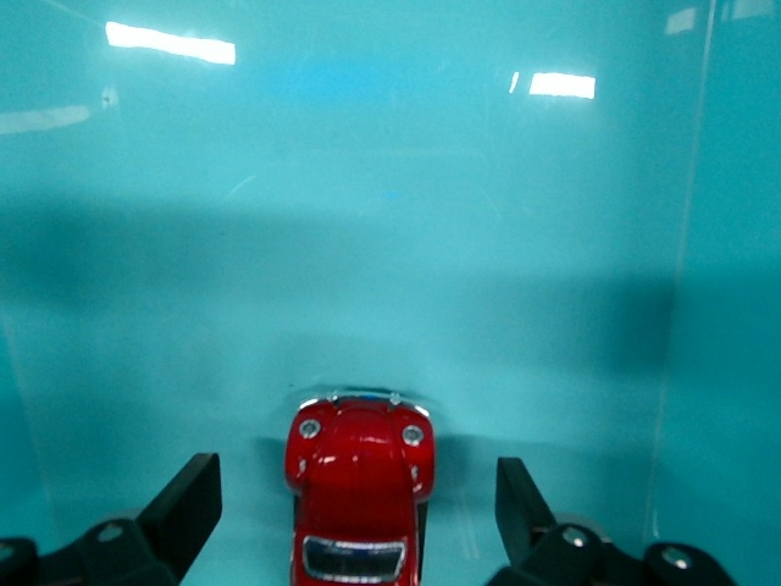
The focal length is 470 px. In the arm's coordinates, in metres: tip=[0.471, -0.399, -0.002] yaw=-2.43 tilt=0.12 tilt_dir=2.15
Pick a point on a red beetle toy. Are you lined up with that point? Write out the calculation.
Red beetle toy: pixel (358, 482)
Going straight down, the gripper lands at: (362, 466)
Error right in the picture: about 0.000 m
Error up in the picture: about 0.009 m (as if seen from straight overhead; perspective puts the point's pixel below the landing spot)
Picture right, in the arm's axes = (cos(yaw), sin(yaw)) = (cos(-2.43), sin(-2.43)) = (-0.757, -0.653)
Picture up, in the arm's axes = (-sin(yaw), cos(yaw)) = (0.653, -0.757)
Move = error right * picture right + error up * picture up = 0.000 * (-0.757, -0.653) + 0.009 * (0.653, -0.757) = (0.006, -0.007) m
New position = tip + move = (0.471, -0.399) + (0.006, -0.007) = (0.477, -0.406) m
Length of the move = sqrt(0.006^2 + (-0.007)^2) = 0.009 m
Lined up (within 0.02 m)? 0.009 < 0.02, so yes
